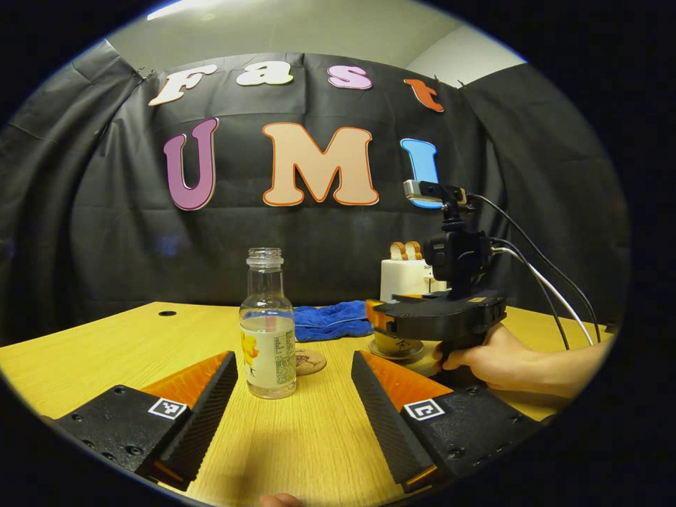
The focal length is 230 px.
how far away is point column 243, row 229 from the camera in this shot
The depth is 25.4 in.

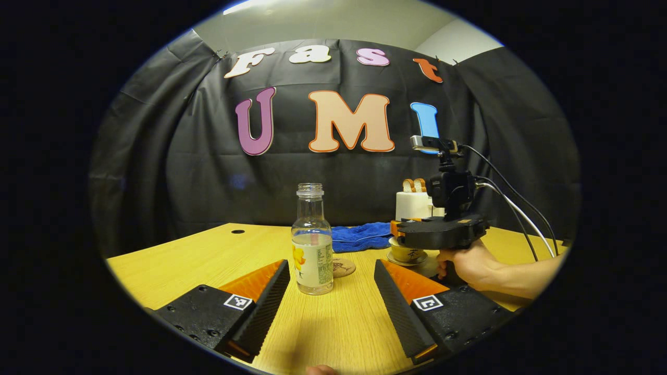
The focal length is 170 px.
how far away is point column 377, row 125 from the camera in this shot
The depth is 26.1 in.

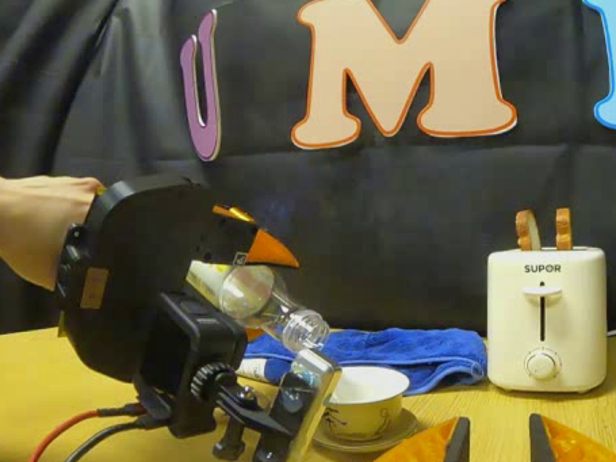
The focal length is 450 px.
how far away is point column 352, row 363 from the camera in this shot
The depth is 18.6 in.

